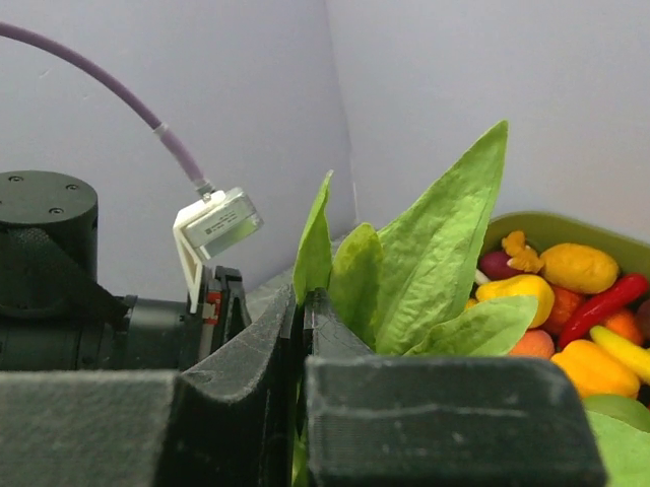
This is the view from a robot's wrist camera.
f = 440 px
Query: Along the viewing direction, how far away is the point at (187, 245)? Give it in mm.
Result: 241
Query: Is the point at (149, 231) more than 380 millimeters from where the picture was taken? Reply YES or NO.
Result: YES
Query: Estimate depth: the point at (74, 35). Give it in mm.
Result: 545
